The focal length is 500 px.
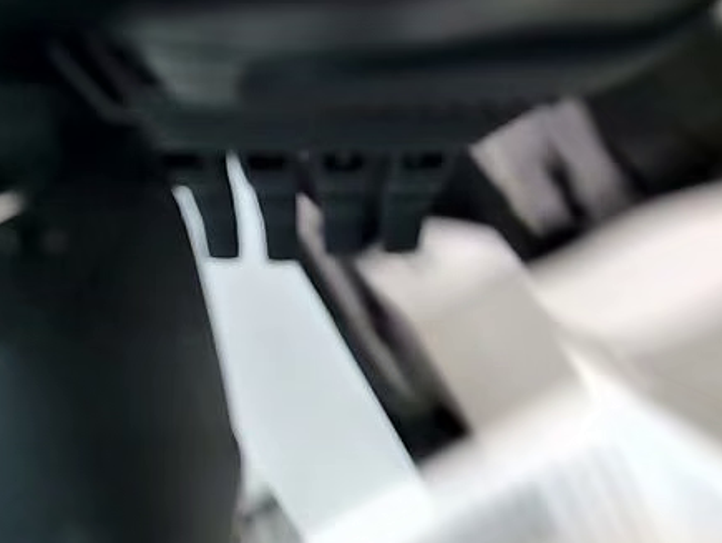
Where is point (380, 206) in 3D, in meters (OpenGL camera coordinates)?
(0.004, 0.013, -0.098)

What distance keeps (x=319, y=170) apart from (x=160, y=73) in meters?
0.035

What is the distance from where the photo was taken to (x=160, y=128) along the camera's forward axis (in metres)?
0.064

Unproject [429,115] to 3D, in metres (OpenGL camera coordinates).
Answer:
(0.009, 0.021, -0.068)

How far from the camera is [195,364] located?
7.7 cm

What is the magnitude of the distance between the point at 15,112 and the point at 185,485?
57 millimetres

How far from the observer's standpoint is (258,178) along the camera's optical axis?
0.086 m

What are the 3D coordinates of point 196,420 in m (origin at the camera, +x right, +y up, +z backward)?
(-0.026, -0.024, -0.078)

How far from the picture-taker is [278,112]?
6.4 centimetres

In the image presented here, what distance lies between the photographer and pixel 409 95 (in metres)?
0.062

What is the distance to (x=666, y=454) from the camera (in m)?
0.320

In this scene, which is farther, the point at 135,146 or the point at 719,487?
the point at 719,487

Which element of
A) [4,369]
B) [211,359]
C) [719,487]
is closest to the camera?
[4,369]

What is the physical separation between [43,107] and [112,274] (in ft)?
0.071

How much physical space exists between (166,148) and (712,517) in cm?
37.0

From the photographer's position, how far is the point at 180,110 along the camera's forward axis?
0.062 meters

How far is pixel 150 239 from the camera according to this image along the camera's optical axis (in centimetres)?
6.9

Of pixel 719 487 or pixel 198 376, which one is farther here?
pixel 719 487

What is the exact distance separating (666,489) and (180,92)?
37.5cm

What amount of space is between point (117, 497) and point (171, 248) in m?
0.036

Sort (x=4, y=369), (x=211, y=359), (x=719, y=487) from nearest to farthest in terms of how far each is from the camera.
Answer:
(x=4, y=369) → (x=211, y=359) → (x=719, y=487)

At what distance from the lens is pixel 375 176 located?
0.303ft

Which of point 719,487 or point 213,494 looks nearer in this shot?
point 213,494
